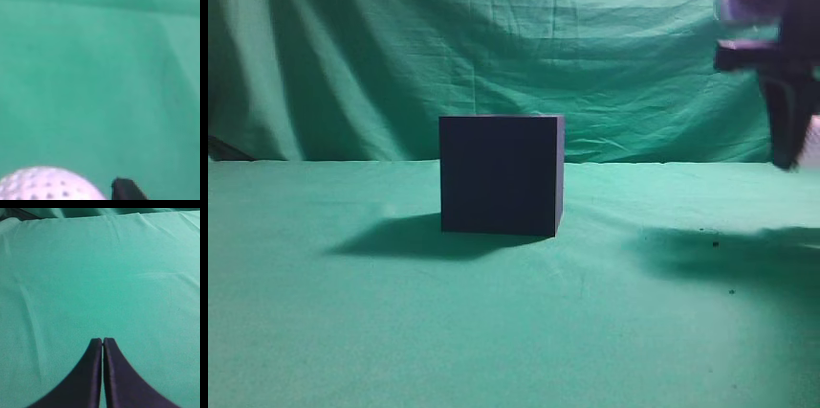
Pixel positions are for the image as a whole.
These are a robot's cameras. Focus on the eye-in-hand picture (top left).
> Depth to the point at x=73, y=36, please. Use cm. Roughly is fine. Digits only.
16
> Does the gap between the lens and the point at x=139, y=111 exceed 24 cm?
no
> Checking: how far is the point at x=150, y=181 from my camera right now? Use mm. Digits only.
172
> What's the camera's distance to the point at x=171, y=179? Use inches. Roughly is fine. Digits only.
7
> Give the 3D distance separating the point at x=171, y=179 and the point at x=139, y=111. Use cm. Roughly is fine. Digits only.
3
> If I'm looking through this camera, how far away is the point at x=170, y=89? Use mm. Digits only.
166
